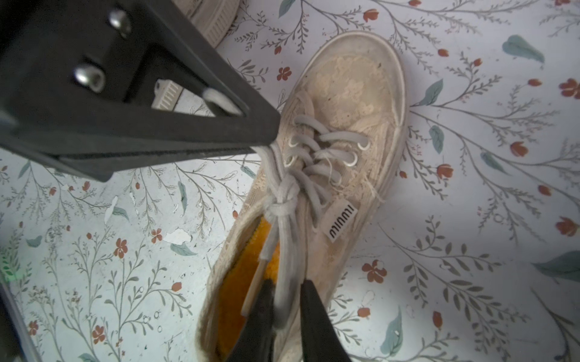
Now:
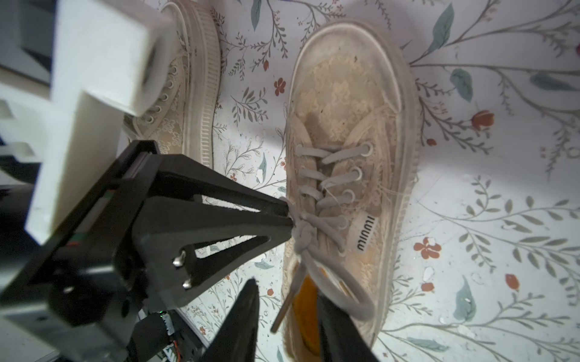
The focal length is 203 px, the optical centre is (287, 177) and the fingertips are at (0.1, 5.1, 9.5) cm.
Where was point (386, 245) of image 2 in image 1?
[350, 246]
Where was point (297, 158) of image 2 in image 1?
[292, 127]
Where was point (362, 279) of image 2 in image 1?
[322, 270]
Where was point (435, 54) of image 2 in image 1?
[423, 108]
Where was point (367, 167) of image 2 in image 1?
[360, 159]
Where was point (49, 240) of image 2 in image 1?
out of view
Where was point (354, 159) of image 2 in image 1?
[352, 146]
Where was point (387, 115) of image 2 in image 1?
[390, 122]
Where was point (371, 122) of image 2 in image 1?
[376, 121]
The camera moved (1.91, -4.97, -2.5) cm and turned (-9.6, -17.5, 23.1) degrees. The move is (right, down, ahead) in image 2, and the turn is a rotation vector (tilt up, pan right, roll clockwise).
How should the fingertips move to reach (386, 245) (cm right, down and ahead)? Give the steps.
Same point in image 1: (350, 246)
Lens distortion: small
With the camera's turn undone = (350, 246) rotated by (9.6, 17.5, -23.1) degrees = (442, 172)
Disparity in y = 172 - 245 = -73 px
Pixels from centre = 172 - 177 = -5 px
Depth = (focal length * move down - pixels from centre * move ahead) / disparity = (203 * (-4.97) - (-5) * (-2.5)) / (-73) = (-1008.91 - 12.5) / (-73) = -1021.41 / (-73) = 14.0 cm
Right of the camera ≈ 6.9 cm
Down from the camera ≈ 4.4 cm
From the fingertips = (right, down, depth) - fingertips = (6.9, 4.4, 14.0) - (0.1, 5.1, 9.5) = (6.8, -0.7, 4.5) cm
Is that point where the fingertips would close? no
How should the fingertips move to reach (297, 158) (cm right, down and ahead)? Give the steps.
Same point in image 1: (292, 127)
Lens distortion: small
With the camera's turn undone = (292, 127) rotated by (9.6, 17.5, -23.1) degrees = (327, 76)
Disparity in y = 76 - 158 = -82 px
Pixels from centre = 76 - 177 = -101 px
Depth = (focal length * move down - pixels from centre * move ahead) / disparity = (203 * (-4.97) - (-101) * (-2.5)) / (-82) = (-1008.91 - 252.5) / (-82) = -1261.41 / (-82) = 15.4 cm
Right of the camera = (x - centre x) * depth / focal length = (297 - 287) * 15.4 / 203 = 0.8 cm
Down from the camera = (y - centre y) * depth / focal length = (158 - 177) * 15.4 / 203 = -1.4 cm
From the fingertips = (right, down, depth) - fingertips = (0.8, -1.4, 15.4) - (0.1, 5.1, 9.5) = (0.7, -6.5, 5.9) cm
Is that point where the fingertips would close? no
